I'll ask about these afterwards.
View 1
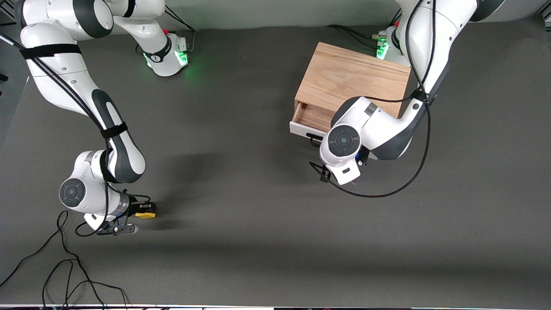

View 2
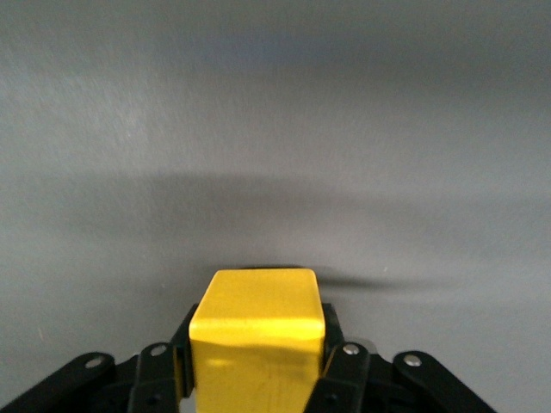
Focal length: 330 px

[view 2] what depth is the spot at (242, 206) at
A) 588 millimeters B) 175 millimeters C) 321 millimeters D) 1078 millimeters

B

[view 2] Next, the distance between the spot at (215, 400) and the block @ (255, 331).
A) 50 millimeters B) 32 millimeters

B

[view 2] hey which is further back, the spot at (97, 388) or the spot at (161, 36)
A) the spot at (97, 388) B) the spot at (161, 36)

B

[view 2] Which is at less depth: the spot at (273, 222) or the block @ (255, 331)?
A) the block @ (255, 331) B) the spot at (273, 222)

A

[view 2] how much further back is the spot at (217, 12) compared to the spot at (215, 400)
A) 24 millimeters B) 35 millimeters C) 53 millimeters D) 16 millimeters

B

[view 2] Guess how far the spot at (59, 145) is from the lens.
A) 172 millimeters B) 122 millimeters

A

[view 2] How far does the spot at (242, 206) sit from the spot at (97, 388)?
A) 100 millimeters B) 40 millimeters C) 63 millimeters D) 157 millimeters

A

